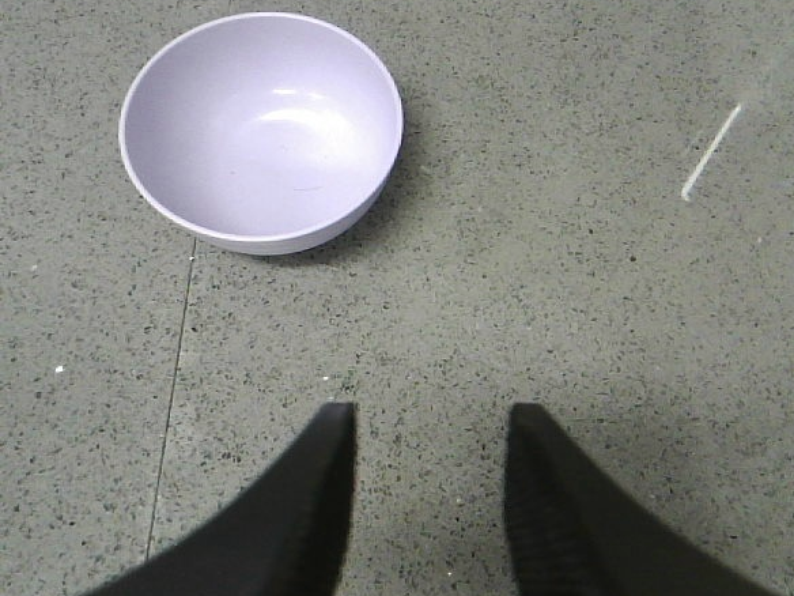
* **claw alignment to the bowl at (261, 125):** 91 mm to the left and 18 mm up
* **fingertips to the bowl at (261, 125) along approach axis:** 281 mm
